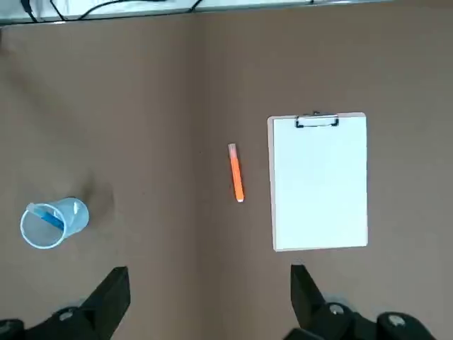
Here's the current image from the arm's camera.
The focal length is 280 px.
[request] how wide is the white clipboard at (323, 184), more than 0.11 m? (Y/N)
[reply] Y.
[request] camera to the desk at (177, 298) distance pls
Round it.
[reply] The depth is 64 cm.
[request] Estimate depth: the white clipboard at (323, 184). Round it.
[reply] Somewhere near 63 cm.
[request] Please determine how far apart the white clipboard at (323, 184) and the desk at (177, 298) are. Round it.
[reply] About 43 cm, straight-line.
